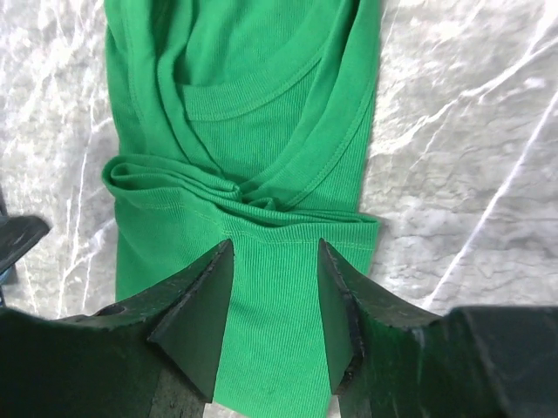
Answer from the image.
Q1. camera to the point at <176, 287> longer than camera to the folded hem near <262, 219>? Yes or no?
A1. no

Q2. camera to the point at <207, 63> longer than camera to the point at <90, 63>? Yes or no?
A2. no

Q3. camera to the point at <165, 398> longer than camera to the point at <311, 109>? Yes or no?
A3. no

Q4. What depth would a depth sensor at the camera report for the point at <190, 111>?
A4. 0.238 m

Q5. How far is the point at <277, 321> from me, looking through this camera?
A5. 0.230 m

